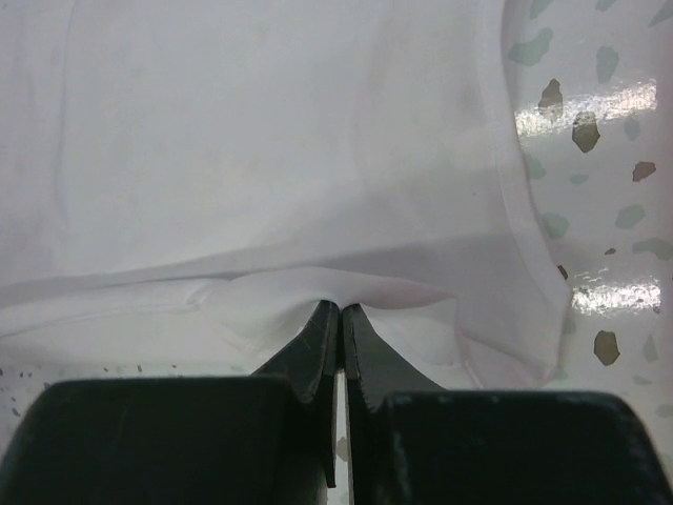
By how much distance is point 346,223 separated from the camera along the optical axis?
0.898ft

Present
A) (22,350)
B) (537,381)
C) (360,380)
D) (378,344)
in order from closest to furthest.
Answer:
(360,380), (378,344), (537,381), (22,350)

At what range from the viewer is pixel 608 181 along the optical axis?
0.213m

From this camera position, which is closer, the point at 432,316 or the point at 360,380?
the point at 360,380

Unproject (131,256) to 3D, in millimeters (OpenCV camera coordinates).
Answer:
(-185, -3, 356)

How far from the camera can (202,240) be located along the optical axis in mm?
323

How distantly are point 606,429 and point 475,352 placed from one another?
23.9cm

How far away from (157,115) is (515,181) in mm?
262

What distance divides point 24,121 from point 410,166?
36.2cm

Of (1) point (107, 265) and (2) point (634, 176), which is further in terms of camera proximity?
(1) point (107, 265)

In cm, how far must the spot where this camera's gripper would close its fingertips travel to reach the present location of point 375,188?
13.0

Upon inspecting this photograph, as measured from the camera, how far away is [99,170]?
35.1 cm

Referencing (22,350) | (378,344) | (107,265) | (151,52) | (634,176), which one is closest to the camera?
(378,344)

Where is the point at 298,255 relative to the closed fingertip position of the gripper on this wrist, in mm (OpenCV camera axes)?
(-32, -21, 143)

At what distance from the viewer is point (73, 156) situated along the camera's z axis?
0.359m

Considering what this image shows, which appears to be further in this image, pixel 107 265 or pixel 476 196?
pixel 107 265

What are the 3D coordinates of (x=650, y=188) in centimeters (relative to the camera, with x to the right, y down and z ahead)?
(15.4, -3.5, 20.6)

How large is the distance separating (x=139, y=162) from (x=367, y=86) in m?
0.199

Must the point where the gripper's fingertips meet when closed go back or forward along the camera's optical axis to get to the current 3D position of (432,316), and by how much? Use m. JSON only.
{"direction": "forward", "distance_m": 0.112}

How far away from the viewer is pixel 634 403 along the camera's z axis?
229 mm

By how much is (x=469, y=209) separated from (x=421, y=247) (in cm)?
3.7

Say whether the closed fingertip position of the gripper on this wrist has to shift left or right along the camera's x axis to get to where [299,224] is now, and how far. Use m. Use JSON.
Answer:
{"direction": "left", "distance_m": 0.030}

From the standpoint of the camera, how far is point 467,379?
26.2cm

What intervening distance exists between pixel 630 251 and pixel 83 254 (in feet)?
1.396

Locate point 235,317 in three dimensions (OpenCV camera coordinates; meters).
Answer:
(-0.085, 0.045, 0.319)

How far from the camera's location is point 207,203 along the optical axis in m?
0.314

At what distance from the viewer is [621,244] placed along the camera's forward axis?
0.216 m
